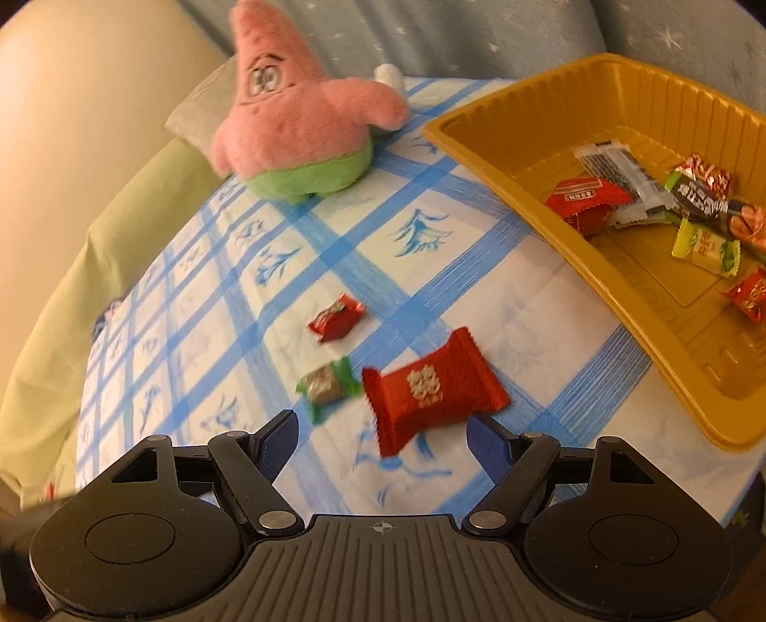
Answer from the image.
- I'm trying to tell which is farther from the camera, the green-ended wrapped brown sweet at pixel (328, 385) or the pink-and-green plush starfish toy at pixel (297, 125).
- The pink-and-green plush starfish toy.
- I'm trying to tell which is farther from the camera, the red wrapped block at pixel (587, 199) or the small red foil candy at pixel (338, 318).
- The small red foil candy.
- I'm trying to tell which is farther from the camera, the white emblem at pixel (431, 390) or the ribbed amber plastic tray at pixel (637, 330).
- The white emblem.
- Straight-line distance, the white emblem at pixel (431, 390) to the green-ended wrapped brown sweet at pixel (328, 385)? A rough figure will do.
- 0.07 m.
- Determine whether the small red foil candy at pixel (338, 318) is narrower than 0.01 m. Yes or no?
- No.
